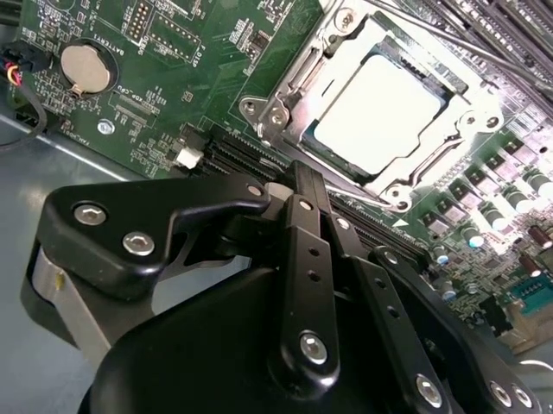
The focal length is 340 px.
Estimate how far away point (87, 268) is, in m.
0.07
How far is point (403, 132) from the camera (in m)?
0.15
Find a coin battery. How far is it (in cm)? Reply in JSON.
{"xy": [85, 66], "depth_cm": 14.1}
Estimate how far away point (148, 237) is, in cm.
7.5
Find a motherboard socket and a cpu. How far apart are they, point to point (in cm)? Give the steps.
Motherboard socket: at (286, 96), depth ≈ 14.5 cm
Cpu: at (384, 111), depth ≈ 14.4 cm
Difference across the image ≈ 4.2 cm
Depth difference = 14.5 - 14.4 = 0.1 cm
Straight-line distance = sqrt(difference across the image^2 + depth difference^2) = sqrt(4.2^2 + 0.1^2) = 4.2 cm
